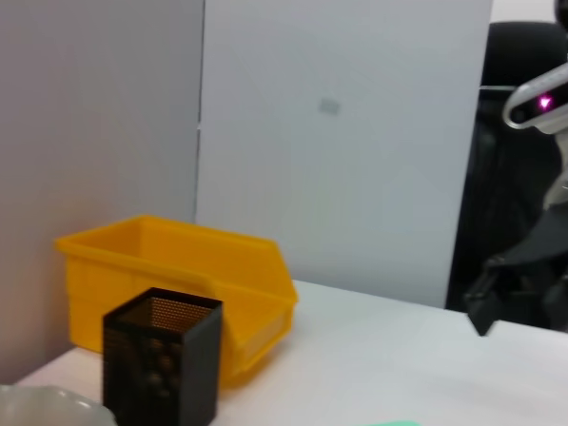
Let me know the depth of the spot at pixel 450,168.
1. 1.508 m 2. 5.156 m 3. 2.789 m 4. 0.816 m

4. 0.816 m

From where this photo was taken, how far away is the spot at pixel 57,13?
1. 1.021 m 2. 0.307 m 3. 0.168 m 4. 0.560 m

4. 0.560 m

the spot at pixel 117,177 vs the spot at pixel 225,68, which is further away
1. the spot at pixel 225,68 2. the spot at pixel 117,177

1. the spot at pixel 225,68

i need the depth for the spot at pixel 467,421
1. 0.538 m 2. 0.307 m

1. 0.538 m

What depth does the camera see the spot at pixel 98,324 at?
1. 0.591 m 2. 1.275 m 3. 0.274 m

1. 0.591 m

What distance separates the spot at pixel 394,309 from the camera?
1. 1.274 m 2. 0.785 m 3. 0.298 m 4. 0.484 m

2. 0.785 m

